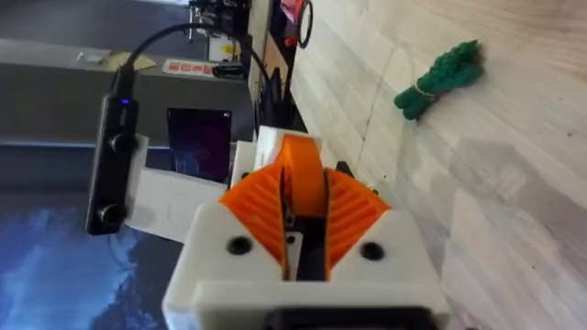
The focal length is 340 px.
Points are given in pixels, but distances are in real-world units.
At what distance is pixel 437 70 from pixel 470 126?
0.056 meters

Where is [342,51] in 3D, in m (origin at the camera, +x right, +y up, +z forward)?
(0.075, 0.180, 0.557)

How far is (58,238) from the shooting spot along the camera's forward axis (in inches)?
92.34

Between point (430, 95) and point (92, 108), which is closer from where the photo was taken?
point (430, 95)

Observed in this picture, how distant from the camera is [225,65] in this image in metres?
3.354

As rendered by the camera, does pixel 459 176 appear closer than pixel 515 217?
No

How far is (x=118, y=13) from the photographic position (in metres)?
4.344

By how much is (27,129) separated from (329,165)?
3.008 metres

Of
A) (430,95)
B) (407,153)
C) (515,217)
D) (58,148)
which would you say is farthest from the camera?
(58,148)

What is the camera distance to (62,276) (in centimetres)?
219.6

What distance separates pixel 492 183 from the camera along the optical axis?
0.847ft

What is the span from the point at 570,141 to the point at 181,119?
1949 millimetres

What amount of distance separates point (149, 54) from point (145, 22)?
1.381 m

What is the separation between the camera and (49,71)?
268.3 cm

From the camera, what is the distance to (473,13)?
0.930 ft

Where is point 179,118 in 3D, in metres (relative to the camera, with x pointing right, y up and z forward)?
(-0.683, 0.241, 1.941)

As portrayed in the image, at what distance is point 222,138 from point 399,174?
5.924ft

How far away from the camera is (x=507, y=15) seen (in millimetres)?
251

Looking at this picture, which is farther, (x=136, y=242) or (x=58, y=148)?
(x=58, y=148)

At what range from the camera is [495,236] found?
0.832 feet

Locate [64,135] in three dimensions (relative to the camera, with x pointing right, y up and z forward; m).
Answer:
(-1.871, 0.202, 2.695)

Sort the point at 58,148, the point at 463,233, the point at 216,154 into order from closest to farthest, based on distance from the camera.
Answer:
the point at 463,233
the point at 216,154
the point at 58,148

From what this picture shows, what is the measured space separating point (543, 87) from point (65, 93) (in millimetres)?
3241
